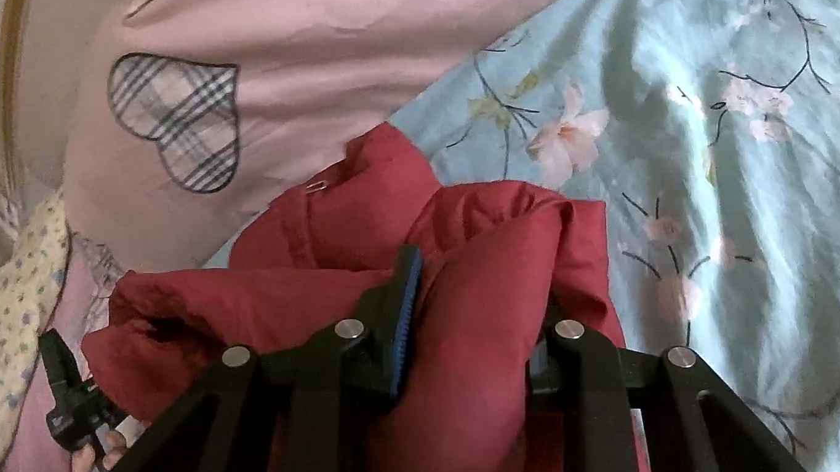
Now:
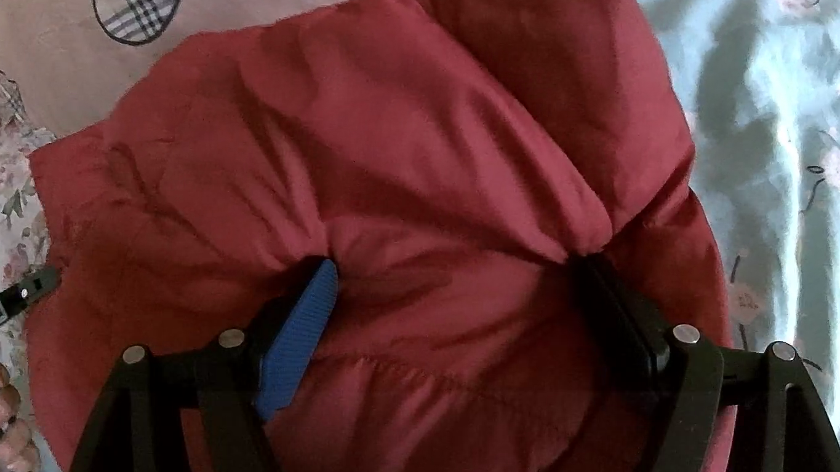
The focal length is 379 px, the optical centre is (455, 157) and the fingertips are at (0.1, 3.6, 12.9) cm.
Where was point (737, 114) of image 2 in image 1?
[635, 94]
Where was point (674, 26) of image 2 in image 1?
[575, 50]
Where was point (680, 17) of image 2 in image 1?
[579, 40]
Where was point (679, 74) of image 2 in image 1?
[586, 86]
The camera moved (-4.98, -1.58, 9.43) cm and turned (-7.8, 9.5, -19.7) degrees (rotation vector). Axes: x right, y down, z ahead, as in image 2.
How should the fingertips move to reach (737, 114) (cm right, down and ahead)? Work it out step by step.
Match in image 1: (635, 94)
Lens distortion: too large to triangulate
Depth by eye ~ 15.5 cm
Right of the camera ~ 14.6 cm
Down from the camera ~ -2.3 cm
From the fingertips = (right, down, depth) - fingertips = (14.6, -2.3, 15.5) - (0.1, 3.6, 12.9) = (14.5, -5.9, 2.6) cm
If I closed now, would that point be between the fingertips? no
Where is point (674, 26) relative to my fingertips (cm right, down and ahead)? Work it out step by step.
Match in image 1: (575, 50)
Lens distortion: too large to triangulate
Depth by eye ~ 18.5 cm
Right of the camera ~ 12.8 cm
Down from the camera ~ -7.7 cm
From the fingertips = (right, down, depth) - fingertips = (12.8, -7.7, 18.5) - (0.1, 3.6, 12.9) = (12.7, -11.3, 5.6) cm
If I closed now, would that point be between the fingertips? no
